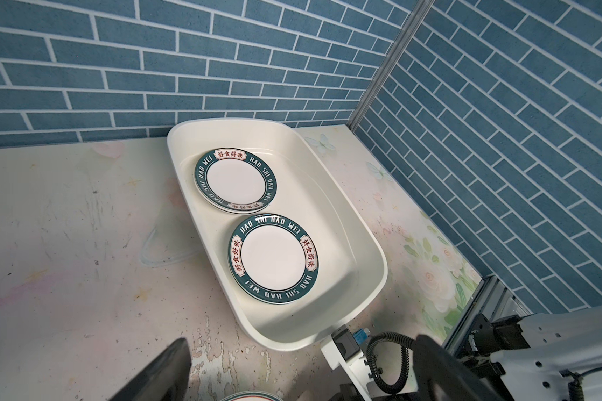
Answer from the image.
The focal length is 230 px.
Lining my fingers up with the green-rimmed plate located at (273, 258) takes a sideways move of 49 mm to the left.
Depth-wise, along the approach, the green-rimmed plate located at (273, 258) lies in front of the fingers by 319 mm.
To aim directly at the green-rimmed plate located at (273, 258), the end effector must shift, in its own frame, down.
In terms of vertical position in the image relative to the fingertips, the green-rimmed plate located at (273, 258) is further up.
